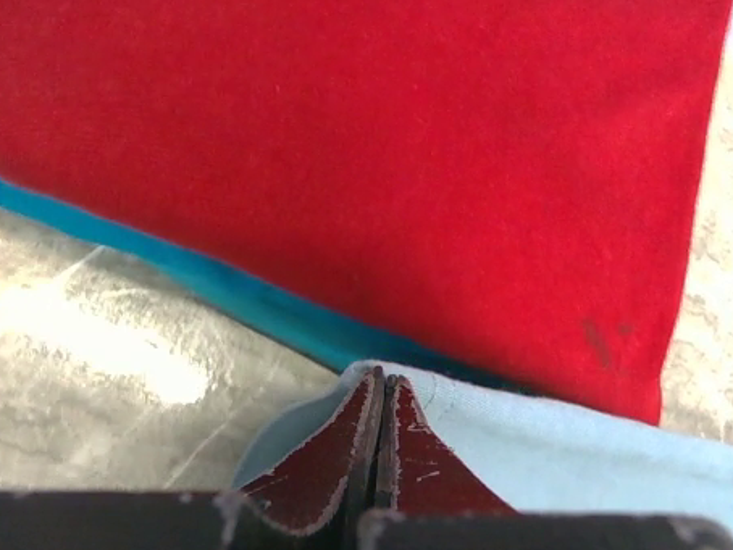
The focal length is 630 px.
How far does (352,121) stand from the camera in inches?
7.27

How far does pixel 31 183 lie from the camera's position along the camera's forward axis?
168 mm

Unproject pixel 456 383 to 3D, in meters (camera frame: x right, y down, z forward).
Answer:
(0.030, 0.036, 0.209)

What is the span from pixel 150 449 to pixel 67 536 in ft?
0.67

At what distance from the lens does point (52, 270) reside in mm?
222

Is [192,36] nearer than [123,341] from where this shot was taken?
Yes

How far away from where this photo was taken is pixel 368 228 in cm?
17.8

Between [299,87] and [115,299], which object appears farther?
[115,299]

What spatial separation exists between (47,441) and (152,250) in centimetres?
7.2

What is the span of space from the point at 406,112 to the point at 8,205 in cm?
12.6

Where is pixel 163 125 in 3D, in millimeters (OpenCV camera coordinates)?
(-52, -39, 171)

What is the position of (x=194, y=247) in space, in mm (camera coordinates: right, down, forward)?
(-47, -7, 177)

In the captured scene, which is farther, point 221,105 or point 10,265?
point 10,265

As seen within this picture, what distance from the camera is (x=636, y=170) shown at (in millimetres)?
225

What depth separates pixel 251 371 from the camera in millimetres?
240

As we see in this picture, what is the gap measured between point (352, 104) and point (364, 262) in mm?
47

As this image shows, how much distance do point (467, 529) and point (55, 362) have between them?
8.49 inches

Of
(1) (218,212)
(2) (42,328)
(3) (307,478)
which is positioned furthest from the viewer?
(2) (42,328)

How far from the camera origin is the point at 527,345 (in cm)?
19.0

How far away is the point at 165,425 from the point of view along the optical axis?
226mm

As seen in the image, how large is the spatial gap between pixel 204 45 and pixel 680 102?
182 mm

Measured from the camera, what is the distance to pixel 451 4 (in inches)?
8.33

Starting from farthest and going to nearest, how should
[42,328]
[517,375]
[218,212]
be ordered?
[42,328]
[517,375]
[218,212]
